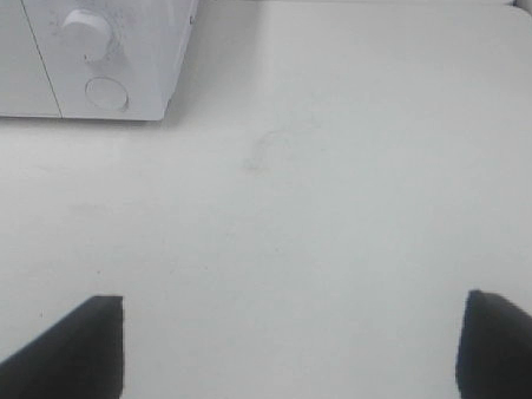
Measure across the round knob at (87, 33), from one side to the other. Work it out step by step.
Real span ≈ 3.3 cm
Edges: (74, 49), (103, 17)
Span in pixels = √((103 - 74)² + (49 - 17)²) = 43 px
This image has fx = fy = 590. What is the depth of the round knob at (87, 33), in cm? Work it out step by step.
Depth = focal length × real span / span in pixels = 590 × 3.3 / 43 = 45.3 cm
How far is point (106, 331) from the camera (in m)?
0.107
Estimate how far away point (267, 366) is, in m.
0.384
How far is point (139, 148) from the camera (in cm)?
52.9
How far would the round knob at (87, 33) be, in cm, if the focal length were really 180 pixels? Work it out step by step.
Depth = focal length × real span / span in pixels = 180 × 3.3 / 43 = 13.8 cm
